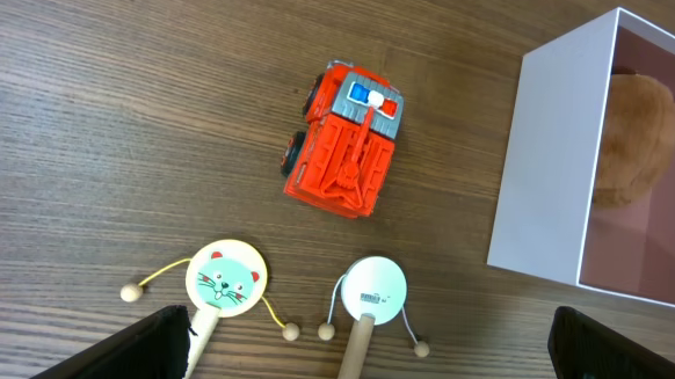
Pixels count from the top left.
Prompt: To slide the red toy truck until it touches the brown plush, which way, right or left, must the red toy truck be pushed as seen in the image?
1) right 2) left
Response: 1

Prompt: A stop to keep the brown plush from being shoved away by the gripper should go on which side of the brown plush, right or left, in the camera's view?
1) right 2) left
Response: 1

